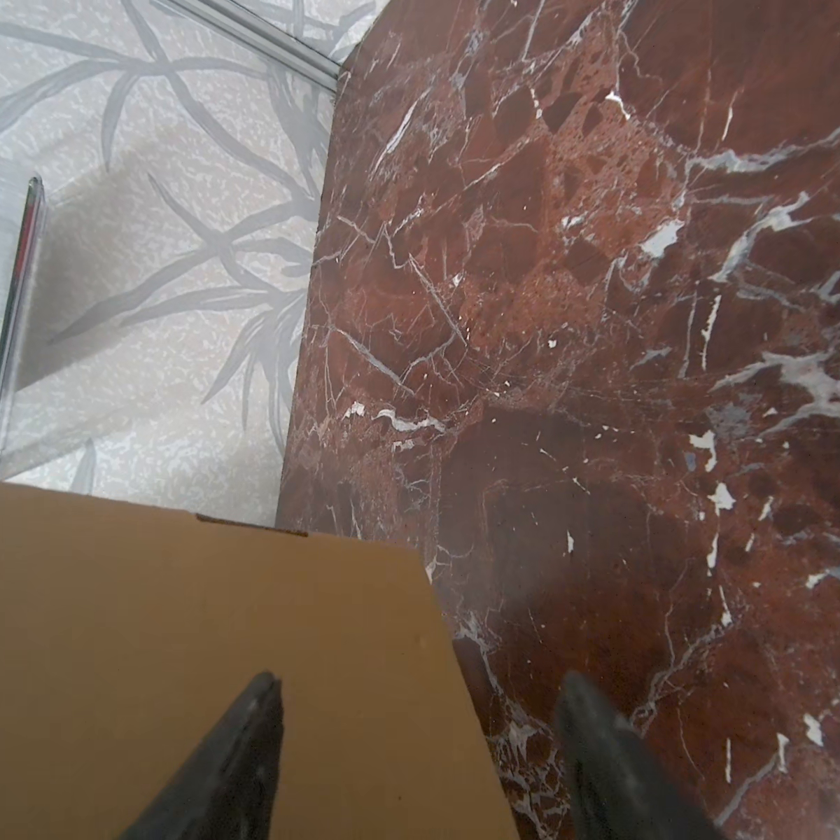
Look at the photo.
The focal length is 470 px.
[request] State the lateral offset of the cardboard box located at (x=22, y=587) with respect to the gripper tips. Report lengths in centimeters. Format: JSON Positive means right.
[reply] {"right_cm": -9.5}
[request] After going 4.9 centimetres forward, am I still short of the cardboard box? Format: JSON
[reply] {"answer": false}
